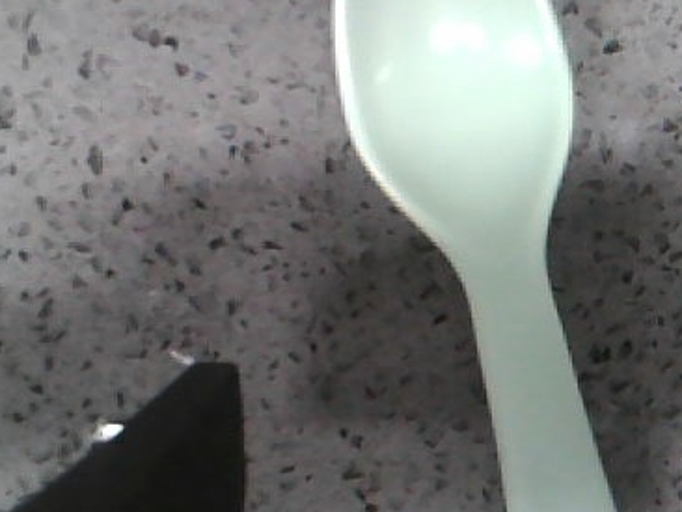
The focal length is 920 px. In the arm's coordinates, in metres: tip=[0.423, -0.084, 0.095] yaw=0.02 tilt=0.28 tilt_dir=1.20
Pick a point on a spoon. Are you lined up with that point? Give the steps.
Spoon: at (453, 75)
Spot straight below the gripper: (448, 340)
Offset right in the picture ≈ -0.001 m
Offset up in the picture ≈ 0.044 m
Picture right, in the arm's axes = (cos(yaw), sin(yaw)) = (cos(0.02), sin(0.02)) = (1.000, 0.020)
Picture up, in the arm's axes = (-sin(yaw), cos(yaw)) = (-0.020, 1.000)
Move = offset right × picture right + offset up × picture up = -0.001 × (1.000, 0.020) + 0.044 × (-0.020, 1.000) = (-0.002, 0.044) m
Goal = tip + move = (0.423, -0.084) + (-0.002, 0.044) = (0.421, -0.040) m
Length of the move = √((-0.002)² + 0.044²) = 0.044 m
Lined up (within 0.02 m)? 0.044 ≥ 0.02, so no
